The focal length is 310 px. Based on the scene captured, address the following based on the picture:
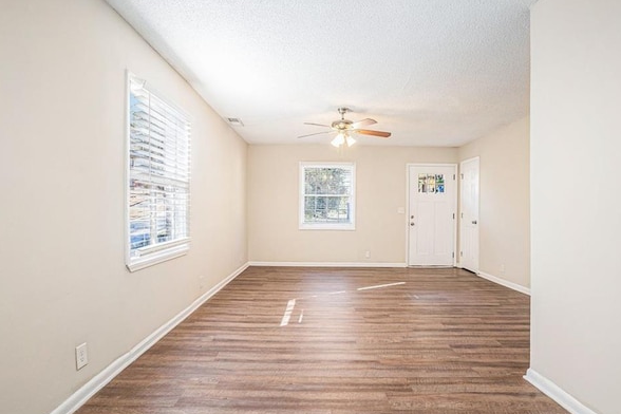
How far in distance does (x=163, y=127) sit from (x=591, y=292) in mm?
3201

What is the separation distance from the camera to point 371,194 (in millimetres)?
6145

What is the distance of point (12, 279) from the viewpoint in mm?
1388

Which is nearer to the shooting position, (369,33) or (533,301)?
(533,301)

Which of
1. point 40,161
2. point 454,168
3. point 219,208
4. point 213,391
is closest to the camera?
point 40,161

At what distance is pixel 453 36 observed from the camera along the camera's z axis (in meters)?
2.27

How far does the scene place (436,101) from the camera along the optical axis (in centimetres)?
364

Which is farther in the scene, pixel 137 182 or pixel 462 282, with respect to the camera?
pixel 462 282

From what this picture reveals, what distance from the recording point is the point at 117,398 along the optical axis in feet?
5.95

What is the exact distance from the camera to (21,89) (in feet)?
4.71

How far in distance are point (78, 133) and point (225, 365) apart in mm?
1743

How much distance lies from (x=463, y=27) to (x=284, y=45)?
1.31 metres

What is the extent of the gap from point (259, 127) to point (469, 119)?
3.09 m

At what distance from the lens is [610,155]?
1.43m

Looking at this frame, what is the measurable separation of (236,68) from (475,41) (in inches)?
78.8

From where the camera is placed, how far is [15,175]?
1.40 m

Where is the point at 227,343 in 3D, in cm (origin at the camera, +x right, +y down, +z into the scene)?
(-68, 114, 256)

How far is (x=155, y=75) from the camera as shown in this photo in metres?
2.61

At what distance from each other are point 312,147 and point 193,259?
3495mm

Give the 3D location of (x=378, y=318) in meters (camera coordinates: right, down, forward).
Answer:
(0.71, 1.16, 3.15)

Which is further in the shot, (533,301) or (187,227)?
(187,227)

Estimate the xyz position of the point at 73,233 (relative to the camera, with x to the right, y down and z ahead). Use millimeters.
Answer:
(-1298, 150, 1735)

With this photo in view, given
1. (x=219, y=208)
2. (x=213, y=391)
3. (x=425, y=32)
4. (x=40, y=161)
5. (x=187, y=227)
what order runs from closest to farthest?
(x=40, y=161), (x=213, y=391), (x=425, y=32), (x=187, y=227), (x=219, y=208)
